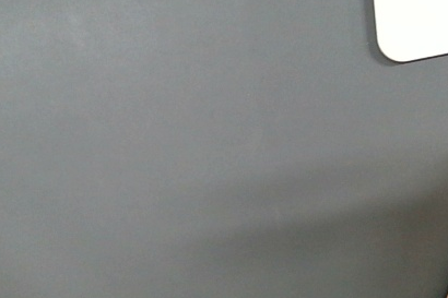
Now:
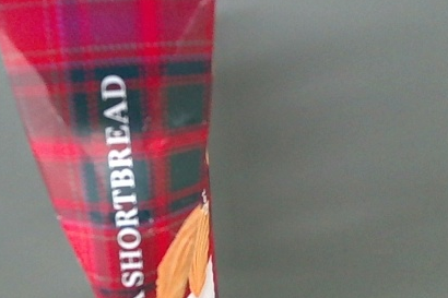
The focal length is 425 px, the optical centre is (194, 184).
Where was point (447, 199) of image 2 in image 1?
[268, 211]
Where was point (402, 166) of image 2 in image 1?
[230, 186]
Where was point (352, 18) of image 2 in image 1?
[181, 92]
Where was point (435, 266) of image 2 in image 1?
[271, 263]
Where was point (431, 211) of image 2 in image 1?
[258, 219]
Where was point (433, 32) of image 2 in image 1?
[233, 101]
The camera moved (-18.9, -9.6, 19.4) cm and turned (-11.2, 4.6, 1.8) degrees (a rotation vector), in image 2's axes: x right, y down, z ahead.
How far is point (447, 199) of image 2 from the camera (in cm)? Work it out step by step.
Match in image 1: (268, 211)
Lens distortion: small
With the camera's turn undone = (268, 211) rotated by (11.2, -4.6, -1.8) degrees = (233, 126)
Disparity in x = 233 − 447 = -214 px
Pixels from centre = 233 − 194 = 39 px
Depth = (focal length × move right − pixels from centre × move ahead) / disparity = (425 × (-18.9) − 39 × 19.4) / (-214) = (-8032.5 − 756.6) / (-214) = -8789.1 / (-214) = 41.1 cm
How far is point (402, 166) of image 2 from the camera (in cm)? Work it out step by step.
Match in image 1: (230, 186)
Lens distortion: small
With the camera's turn undone = (230, 186) rotated by (11.2, -4.6, -1.8) degrees = (195, 101)
Disparity in x = 195 − 402 = -207 px
Pixels from centre = 195 − 194 = 1 px
Depth = (focal length × move right − pixels from centre × move ahead) / disparity = (425 × (-18.9) − 1 × 19.4) / (-207) = (-8032.5 − 19.4) / (-207) = -8051.9 / (-207) = 38.9 cm
